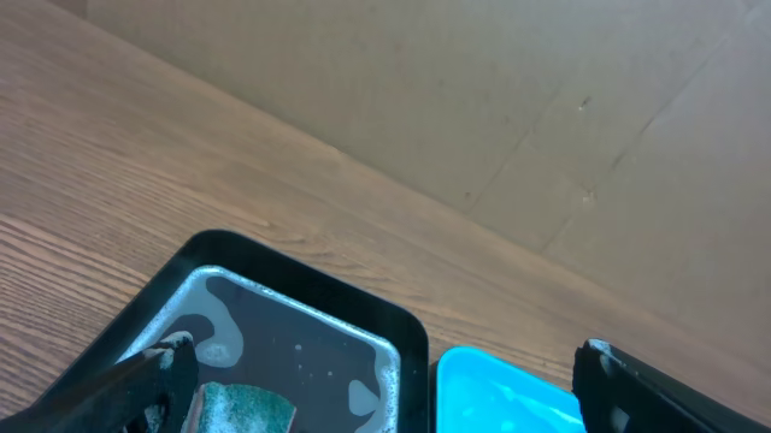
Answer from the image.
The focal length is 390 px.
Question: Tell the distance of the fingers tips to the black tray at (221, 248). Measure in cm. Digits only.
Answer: 23.1

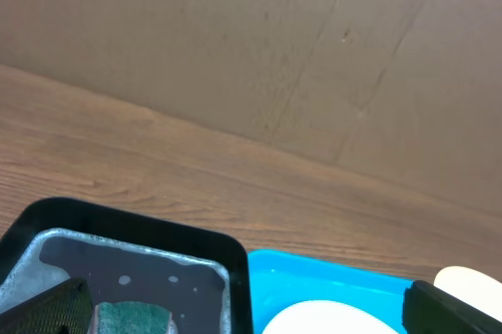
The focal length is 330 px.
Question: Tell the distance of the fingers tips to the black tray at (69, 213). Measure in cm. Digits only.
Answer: 23.8

